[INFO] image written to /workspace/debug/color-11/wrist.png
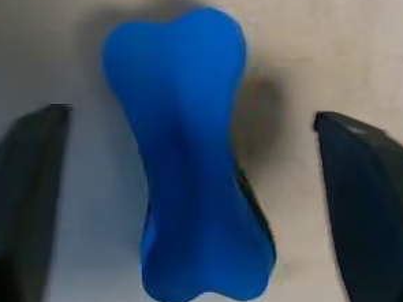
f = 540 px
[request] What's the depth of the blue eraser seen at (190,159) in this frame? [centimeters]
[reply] Approx. 12.0 centimetres.
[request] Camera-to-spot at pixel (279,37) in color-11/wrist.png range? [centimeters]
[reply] Approx. 14.0 centimetres.
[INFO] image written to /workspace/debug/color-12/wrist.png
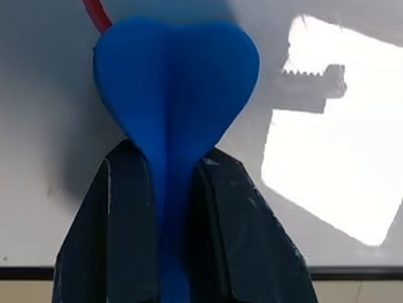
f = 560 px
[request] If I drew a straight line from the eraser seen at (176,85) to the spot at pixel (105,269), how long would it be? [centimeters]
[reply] Approx. 4.3 centimetres.
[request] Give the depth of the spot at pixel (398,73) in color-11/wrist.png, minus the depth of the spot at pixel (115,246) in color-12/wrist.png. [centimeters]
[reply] 5.5 centimetres.
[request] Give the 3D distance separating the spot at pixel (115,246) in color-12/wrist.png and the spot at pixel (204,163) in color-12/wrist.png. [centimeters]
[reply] Approx. 3.0 centimetres.
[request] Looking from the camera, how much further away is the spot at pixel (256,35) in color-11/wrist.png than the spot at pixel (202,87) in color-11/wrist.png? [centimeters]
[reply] Approx. 2.3 centimetres.
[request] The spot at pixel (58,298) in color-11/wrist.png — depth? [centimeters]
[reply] Approx. 15.8 centimetres.
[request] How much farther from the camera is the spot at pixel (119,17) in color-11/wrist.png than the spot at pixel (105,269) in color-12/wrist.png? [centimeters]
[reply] 5.4 centimetres.
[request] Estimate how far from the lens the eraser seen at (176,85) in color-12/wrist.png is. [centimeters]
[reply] Approx. 11.2 centimetres.
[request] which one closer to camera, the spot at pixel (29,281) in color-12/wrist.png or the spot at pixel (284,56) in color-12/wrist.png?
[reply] The spot at pixel (284,56) in color-12/wrist.png.
